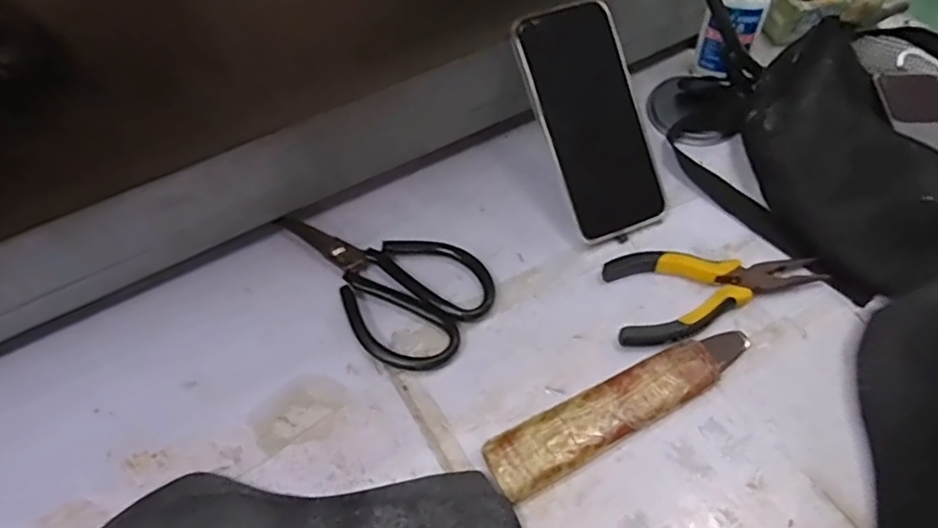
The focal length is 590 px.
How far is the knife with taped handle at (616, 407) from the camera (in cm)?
38.0
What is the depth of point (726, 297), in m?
0.410
